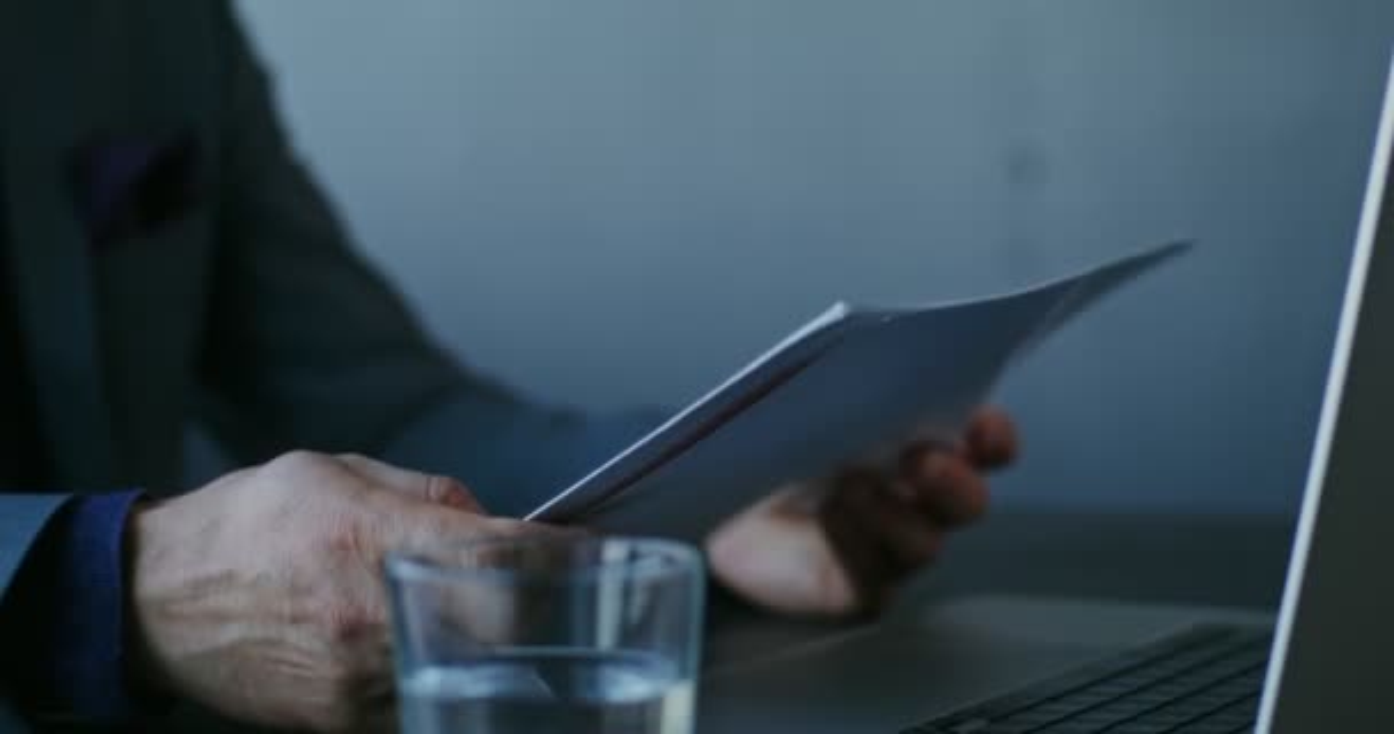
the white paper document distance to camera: 1.10 m
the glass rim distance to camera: 0.86 m
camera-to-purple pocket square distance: 1.60 m
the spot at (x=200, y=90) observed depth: 1.70 m
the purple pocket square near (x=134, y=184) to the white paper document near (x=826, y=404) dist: 0.62 m
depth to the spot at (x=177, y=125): 1.69 m
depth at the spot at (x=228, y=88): 1.75 m
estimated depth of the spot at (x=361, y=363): 1.74 m
